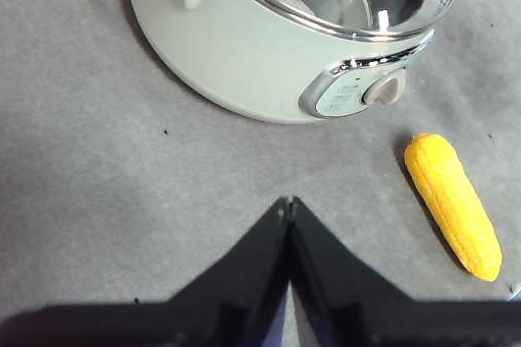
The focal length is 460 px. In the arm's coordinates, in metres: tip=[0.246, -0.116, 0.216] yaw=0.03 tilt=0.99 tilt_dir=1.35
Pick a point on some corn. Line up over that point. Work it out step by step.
Corn: at (453, 205)
Spot straight below the gripper: (170, 332)
Gap right in the picture ~ 0.221 m
Gap up in the picture ~ 0.108 m
Picture right, in the arm's axes = (cos(yaw), sin(yaw)) = (cos(0.03), sin(0.03)) = (1.000, 0.030)
Picture up, in the arm's axes = (-sin(yaw), cos(yaw)) = (-0.030, 1.000)
Move = gap right * picture right + gap up * picture up = 0.221 * (1.000, 0.030) + 0.108 * (-0.030, 1.000) = (0.218, 0.115) m
Target = tip + move = (0.246, -0.116) + (0.218, 0.115) = (0.464, -0.001) m
Distance to move = sqrt(0.218**2 + 0.115**2) = 0.246 m
Lined up before the move (within 0.02 m)? 0.246 >= 0.02, so no
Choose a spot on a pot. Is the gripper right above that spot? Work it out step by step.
Pot: at (251, 48)
Spot straight below the gripper: (170, 332)
Gap right in the picture ~ 0.014 m
Gap up in the picture ~ 0.155 m
Picture right, in the arm's axes = (cos(yaw), sin(yaw)) = (cos(0.03), sin(0.03)) = (1.000, 0.030)
Picture up, in the arm's axes = (-sin(yaw), cos(yaw)) = (-0.030, 1.000)
Move = gap right * picture right + gap up * picture up = 0.014 * (1.000, 0.030) + 0.155 * (-0.030, 1.000) = (0.009, 0.155) m
Target = tip + move = (0.246, -0.116) + (0.009, 0.155) = (0.255, 0.039) m
Distance to move = sqrt(0.009**2 + 0.155**2) = 0.155 m
Lined up (within 0.02 m)? 0.155 >= 0.02, so no
